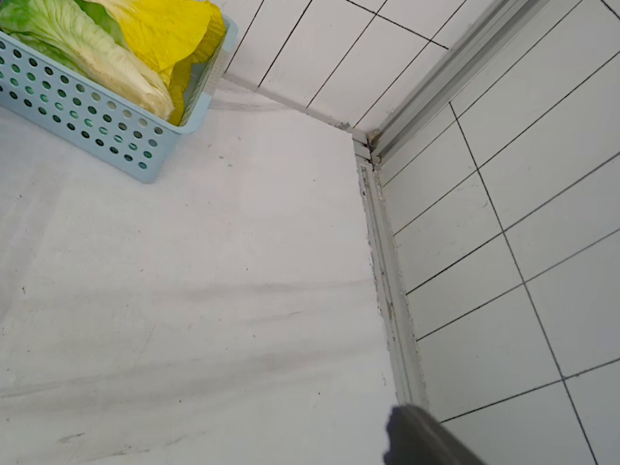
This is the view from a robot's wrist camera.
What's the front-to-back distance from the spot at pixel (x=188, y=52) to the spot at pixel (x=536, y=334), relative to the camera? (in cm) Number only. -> 7.4
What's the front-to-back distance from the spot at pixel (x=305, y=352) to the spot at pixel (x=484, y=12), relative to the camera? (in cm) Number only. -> 15.1
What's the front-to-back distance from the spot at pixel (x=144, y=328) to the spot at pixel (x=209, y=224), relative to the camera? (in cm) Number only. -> 9.1
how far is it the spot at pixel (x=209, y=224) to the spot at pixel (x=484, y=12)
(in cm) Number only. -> 39.4
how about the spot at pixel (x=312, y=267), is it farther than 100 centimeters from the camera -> no
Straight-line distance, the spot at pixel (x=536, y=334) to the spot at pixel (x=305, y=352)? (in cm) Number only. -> 19.4
